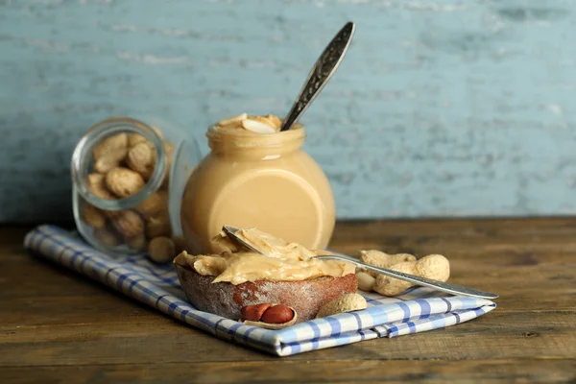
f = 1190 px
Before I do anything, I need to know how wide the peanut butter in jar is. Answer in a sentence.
I'd estimate 7.6 centimeters.
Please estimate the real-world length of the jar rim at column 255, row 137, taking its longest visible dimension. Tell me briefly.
Maybe 5.2 centimeters.
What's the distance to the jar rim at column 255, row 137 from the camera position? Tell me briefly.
Roughly 62.6 centimeters from the viewpoint.
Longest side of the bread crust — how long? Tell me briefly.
around 8.2 centimeters
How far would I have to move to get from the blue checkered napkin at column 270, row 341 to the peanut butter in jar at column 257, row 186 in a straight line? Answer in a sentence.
They're about 11.5 centimeters apart.
